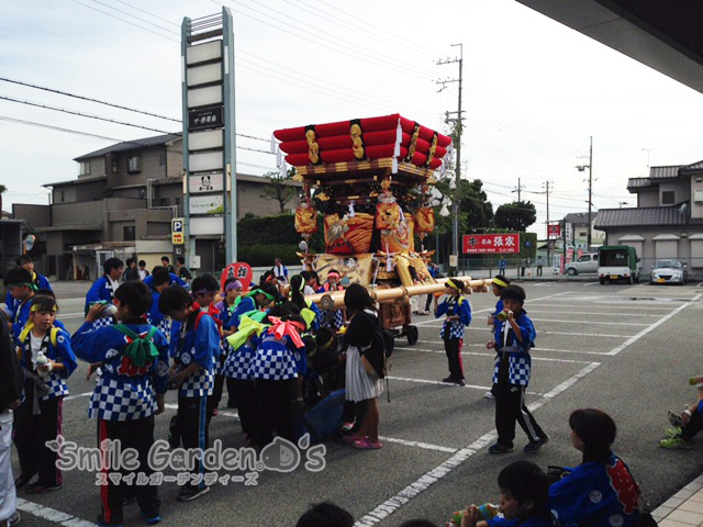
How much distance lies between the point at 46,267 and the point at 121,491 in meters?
38.2

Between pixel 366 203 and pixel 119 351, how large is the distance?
7791 mm

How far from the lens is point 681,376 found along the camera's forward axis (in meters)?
8.84

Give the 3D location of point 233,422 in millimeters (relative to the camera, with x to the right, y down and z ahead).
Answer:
(-1358, 1826, 6578)

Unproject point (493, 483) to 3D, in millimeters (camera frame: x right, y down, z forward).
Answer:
(1169, 1810, 4699)

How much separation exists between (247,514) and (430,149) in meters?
8.91

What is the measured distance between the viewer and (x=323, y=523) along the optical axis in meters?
2.00

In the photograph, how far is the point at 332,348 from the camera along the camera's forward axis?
6.04 meters

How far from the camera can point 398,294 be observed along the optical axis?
938cm

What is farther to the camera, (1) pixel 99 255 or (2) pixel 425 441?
(1) pixel 99 255

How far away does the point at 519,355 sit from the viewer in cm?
542

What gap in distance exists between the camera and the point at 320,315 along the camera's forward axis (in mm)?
7441

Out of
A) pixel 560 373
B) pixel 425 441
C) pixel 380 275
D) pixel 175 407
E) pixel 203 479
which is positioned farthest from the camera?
pixel 380 275

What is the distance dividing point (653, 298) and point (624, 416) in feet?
61.9

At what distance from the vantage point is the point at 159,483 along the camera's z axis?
4.73 m

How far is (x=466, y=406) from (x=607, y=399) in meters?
1.94

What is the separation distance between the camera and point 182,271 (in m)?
13.3

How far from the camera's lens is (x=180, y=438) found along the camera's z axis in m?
5.20

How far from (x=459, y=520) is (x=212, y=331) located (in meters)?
2.46

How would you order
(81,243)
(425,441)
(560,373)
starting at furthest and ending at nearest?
(81,243), (560,373), (425,441)

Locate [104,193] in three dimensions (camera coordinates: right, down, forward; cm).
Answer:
(-1738, -492, 4031)

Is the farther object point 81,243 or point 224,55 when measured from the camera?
point 81,243

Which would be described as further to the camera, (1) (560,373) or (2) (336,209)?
(2) (336,209)
